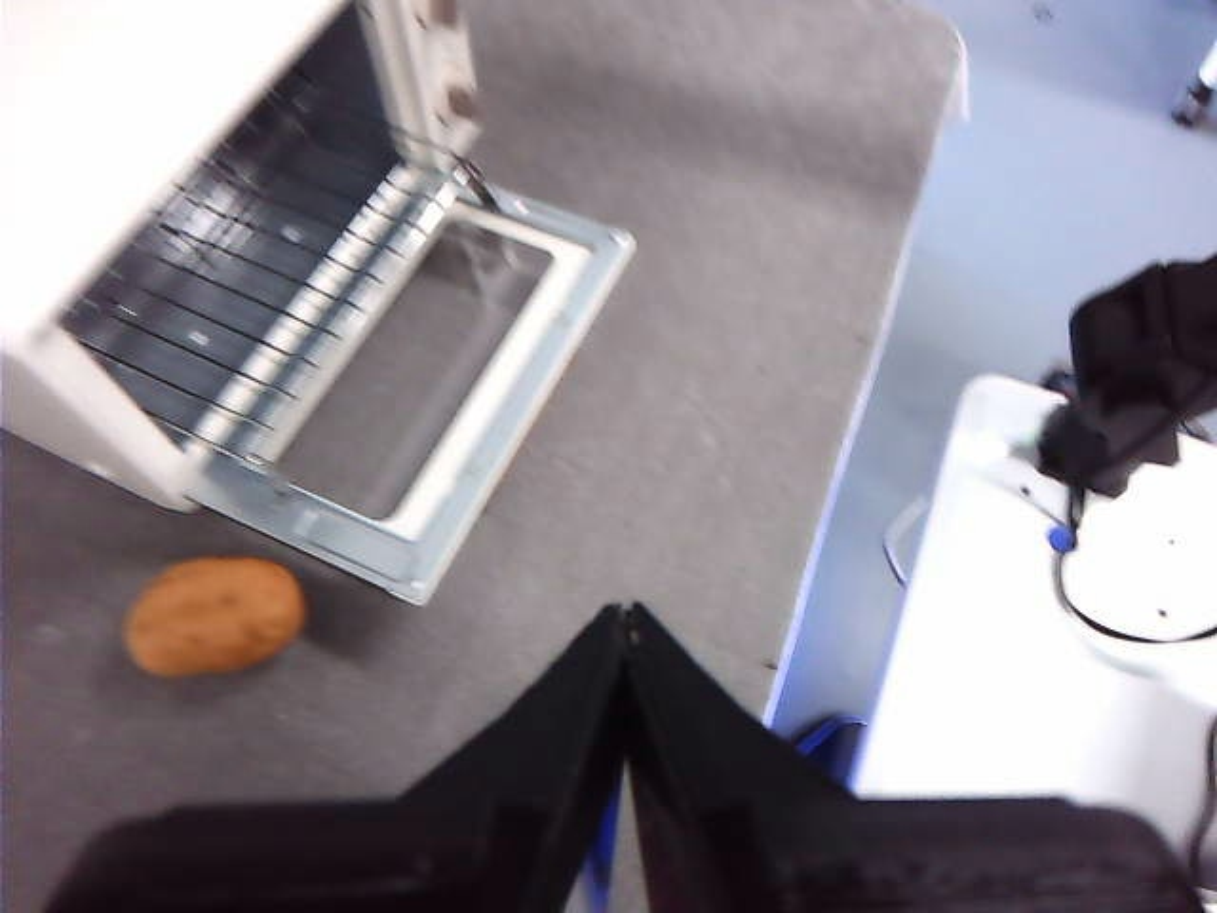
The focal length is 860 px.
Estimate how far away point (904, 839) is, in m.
0.053
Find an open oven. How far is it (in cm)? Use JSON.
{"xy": [115, 97], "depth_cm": 42.6}
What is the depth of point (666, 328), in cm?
62.5
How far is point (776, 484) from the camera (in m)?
0.567
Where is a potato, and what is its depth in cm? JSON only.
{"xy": [215, 613], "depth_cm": 47.5}
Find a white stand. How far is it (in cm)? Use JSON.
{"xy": [1027, 630], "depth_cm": 52.5}
